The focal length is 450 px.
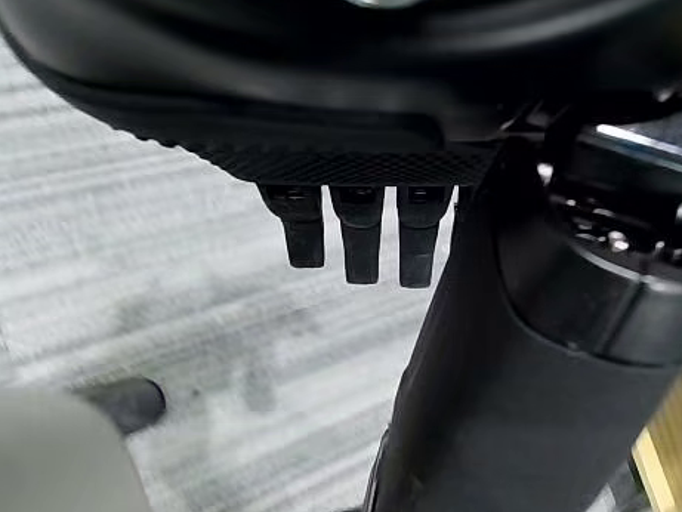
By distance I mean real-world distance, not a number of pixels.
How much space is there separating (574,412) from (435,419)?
0.021 m

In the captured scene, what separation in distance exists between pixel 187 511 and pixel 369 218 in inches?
20.59

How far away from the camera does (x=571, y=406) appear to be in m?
0.057

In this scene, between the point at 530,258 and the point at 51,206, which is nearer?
the point at 530,258

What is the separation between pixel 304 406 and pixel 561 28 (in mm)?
587

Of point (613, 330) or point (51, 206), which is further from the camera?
point (51, 206)

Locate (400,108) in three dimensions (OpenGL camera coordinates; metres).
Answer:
(0.007, 0.018, -0.054)

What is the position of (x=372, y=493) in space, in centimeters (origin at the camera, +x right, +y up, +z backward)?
(0.7, -4.9, -9.1)

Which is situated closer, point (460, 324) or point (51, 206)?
point (460, 324)

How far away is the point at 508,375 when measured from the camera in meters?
0.058

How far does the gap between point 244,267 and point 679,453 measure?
671mm

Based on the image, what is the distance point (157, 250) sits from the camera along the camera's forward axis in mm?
570

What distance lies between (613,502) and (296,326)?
23.37 inches

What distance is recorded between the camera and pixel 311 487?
57.4 centimetres

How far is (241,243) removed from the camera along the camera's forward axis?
593 mm

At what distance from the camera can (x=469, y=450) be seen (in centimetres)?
6.6

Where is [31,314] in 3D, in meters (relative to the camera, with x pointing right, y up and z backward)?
(-0.331, -0.064, -0.535)

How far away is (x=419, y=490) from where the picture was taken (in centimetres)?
7.5

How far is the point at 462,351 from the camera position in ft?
0.204

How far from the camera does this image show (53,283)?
0.543 m
